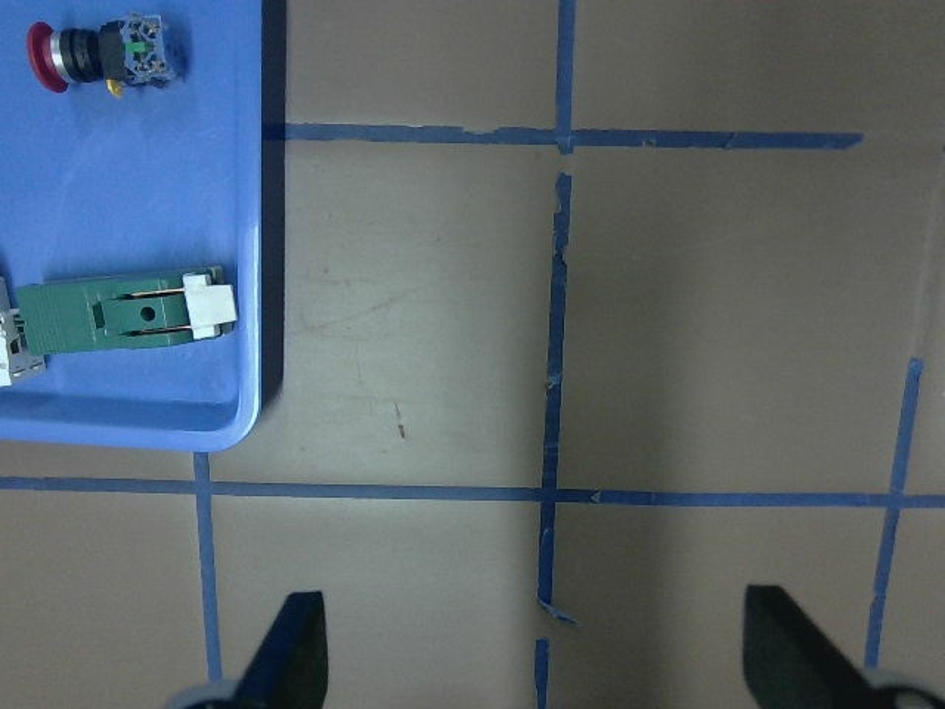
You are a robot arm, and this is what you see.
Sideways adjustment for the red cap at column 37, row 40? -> Left by 0.26 meters
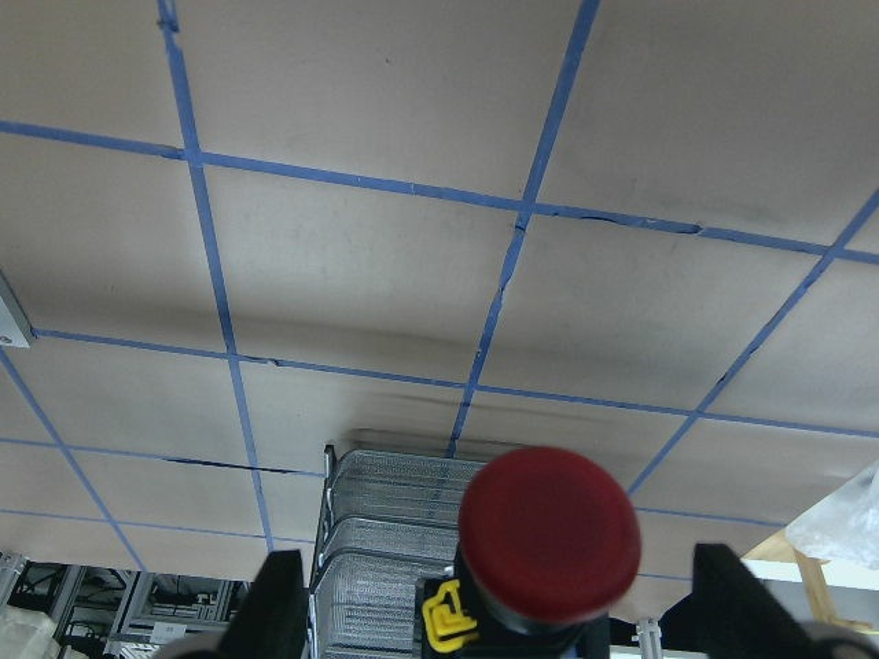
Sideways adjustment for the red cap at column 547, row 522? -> Right by 0.01 meters
